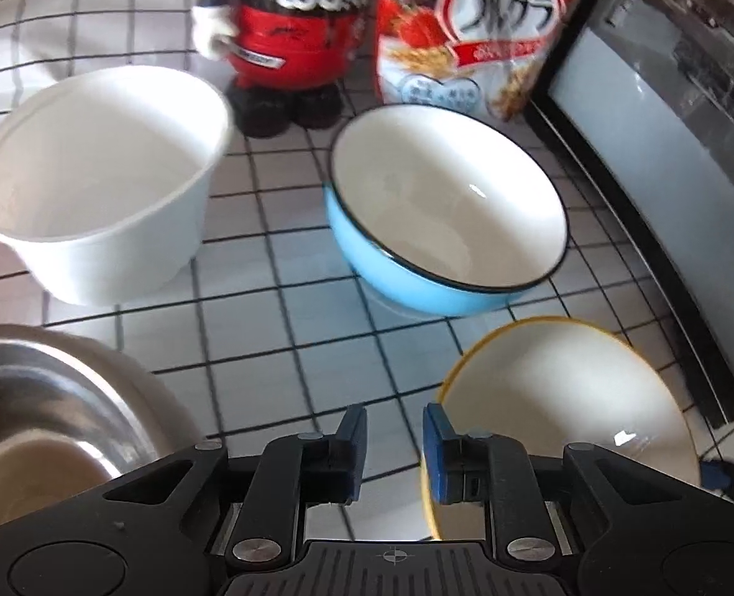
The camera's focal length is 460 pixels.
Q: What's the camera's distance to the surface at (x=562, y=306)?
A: About 31.6 cm.
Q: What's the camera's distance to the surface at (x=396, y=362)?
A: About 26.4 cm.
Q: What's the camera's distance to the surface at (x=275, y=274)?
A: About 27.6 cm.
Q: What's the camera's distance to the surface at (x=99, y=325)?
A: About 23.2 cm.
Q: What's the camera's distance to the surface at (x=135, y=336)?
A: About 23.4 cm.
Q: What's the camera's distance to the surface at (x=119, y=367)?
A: About 17.0 cm.
